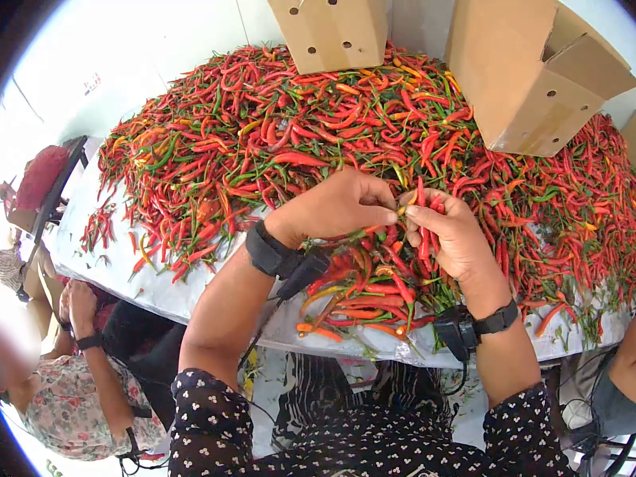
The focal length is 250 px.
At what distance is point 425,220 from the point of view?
23.4cm

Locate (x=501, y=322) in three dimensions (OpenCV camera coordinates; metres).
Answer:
(0.204, 0.092, 0.204)

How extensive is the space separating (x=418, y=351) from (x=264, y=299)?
0.205 meters

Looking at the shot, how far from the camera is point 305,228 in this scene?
0.787 ft

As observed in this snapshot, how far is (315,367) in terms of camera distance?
0.475m

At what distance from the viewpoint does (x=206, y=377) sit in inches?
8.05

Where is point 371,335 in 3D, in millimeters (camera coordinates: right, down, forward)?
(64, 121, 281)

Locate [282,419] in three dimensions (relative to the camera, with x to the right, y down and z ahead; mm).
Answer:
(-81, 360, 388)

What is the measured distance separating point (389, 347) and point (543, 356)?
27.7 centimetres

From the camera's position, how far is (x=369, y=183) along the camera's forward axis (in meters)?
0.252

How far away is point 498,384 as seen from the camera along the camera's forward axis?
19.2 cm

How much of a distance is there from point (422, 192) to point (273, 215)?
0.161 metres

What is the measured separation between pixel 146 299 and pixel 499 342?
529 mm

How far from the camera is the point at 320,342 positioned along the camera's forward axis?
28.5 centimetres

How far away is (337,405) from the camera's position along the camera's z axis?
1.285 feet

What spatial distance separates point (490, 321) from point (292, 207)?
249mm

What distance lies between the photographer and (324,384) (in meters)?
0.446

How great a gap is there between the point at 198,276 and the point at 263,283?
0.144 meters
